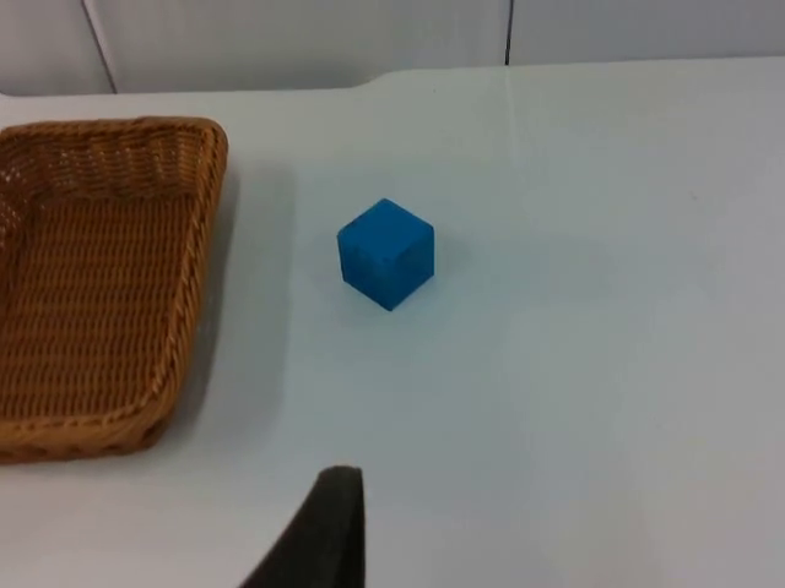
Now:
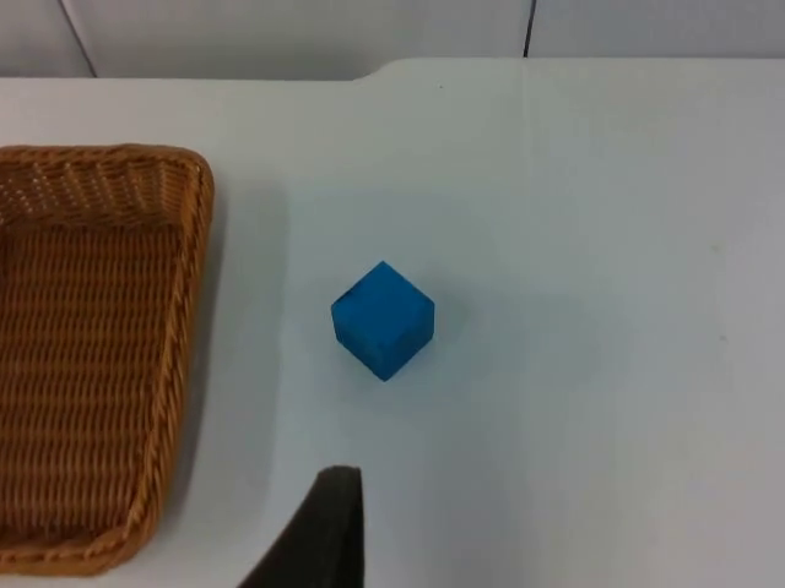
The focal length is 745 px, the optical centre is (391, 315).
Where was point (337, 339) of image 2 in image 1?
[344, 277]
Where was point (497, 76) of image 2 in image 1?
[481, 80]
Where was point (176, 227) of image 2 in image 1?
[192, 194]
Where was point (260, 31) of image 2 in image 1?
[268, 50]
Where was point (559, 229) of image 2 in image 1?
[546, 188]
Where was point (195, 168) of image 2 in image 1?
[211, 131]
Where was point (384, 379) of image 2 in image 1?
[389, 309]
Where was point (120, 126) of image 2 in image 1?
hidden
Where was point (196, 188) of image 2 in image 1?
[212, 144]
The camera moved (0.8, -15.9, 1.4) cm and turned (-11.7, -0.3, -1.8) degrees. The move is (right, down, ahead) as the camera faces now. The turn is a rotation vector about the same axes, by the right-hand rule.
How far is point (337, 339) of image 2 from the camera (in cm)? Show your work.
Same point in image 1: (344, 277)
Lens distortion: small
Without the rotation = (344, 277) rotated by (11.7, 0.3, 1.8) degrees = (350, 119)
Parallax in y = 119 - 339 = -220 px
Pixels from centre = 119 - 315 = -196 px
Depth = (focal length · move down - pixels from centre · move ahead) / parallax = (745 · (-15.9) - (-196) · 1.4) / (-220) = (-11845.5 - (-274.4)) / (-220) = -11571.1 / (-220) = 52.6 cm
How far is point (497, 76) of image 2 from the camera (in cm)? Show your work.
Same point in image 1: (481, 80)
Lens distortion: small
Without the rotation = (481, 80) rotated by (11.7, 0.3, 1.8) degrees = (504, -98)
Parallax in y = -98 - 76 = -174 px
Pixels from centre = -98 - 315 = -413 px
Depth = (focal length · move down - pixels from centre · move ahead) / parallax = (745 · (-15.9) - (-413) · 1.4) / (-174) = (-11845.5 - (-578.2)) / (-174) = -11267.3 / (-174) = 64.8 cm
